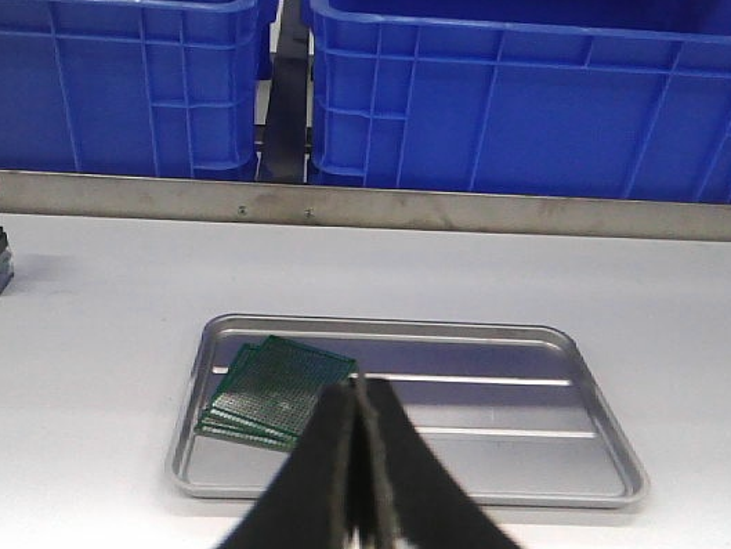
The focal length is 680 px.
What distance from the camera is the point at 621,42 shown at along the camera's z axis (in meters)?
0.510

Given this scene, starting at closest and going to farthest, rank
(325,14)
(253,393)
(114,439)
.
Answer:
(114,439) → (253,393) → (325,14)

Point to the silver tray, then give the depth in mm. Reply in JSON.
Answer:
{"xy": [528, 462], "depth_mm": 362}

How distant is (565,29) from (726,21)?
0.912 feet

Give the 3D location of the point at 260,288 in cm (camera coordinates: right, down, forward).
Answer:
(-7.6, 1.0, 49.1)

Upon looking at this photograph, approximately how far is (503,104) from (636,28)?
371 mm

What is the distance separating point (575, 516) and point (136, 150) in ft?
1.384

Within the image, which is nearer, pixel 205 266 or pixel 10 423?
pixel 10 423

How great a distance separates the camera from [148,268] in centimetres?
50.3

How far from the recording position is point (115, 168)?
564 mm

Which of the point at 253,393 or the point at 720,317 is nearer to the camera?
the point at 253,393

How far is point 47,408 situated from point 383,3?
1.970ft

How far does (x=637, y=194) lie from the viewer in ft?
1.971

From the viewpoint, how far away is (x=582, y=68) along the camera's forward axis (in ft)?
1.713

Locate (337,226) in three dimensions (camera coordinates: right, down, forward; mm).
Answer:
(-24, -42, 592)

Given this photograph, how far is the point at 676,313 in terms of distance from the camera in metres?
0.509

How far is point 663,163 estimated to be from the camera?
0.582m

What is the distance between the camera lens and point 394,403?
0.102m
